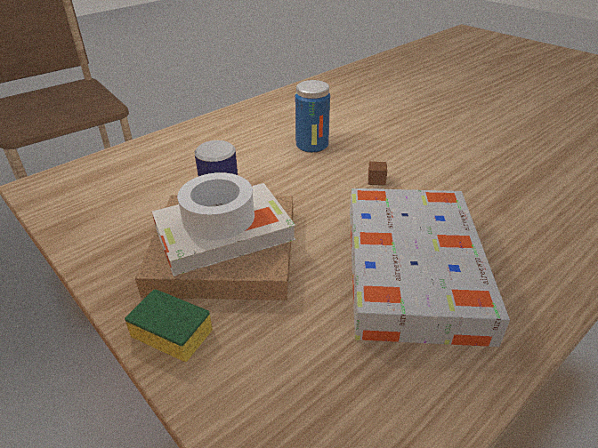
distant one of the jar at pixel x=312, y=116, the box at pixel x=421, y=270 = The jar
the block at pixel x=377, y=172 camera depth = 94 centimetres
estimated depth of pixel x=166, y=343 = 62 centimetres
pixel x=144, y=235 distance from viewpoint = 84 centimetres
